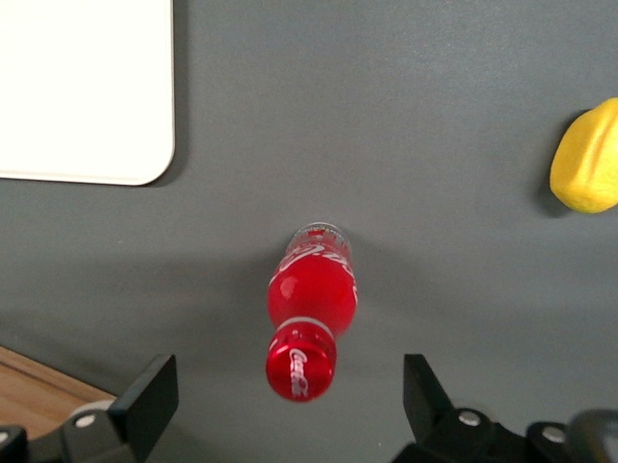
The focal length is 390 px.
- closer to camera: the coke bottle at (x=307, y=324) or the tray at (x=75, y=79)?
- the coke bottle
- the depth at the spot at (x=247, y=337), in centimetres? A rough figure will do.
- 34 cm
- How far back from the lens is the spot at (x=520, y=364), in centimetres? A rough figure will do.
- 34 cm
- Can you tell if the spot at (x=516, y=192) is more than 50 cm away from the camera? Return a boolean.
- false
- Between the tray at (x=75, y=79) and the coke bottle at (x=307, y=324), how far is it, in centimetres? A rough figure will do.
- 28 cm
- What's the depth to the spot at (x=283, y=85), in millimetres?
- 299 mm
